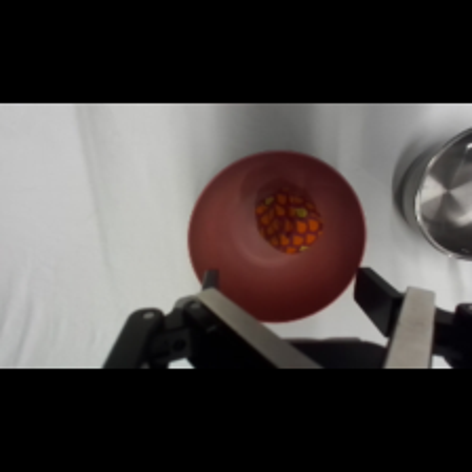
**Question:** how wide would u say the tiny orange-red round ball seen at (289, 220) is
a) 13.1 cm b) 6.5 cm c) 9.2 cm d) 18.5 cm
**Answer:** b)

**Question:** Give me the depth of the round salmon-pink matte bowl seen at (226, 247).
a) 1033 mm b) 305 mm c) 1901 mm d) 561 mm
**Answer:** b)

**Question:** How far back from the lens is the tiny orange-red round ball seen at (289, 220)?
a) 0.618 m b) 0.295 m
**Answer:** b)

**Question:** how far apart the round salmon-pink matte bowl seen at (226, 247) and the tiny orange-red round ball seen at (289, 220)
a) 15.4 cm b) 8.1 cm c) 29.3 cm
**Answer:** b)

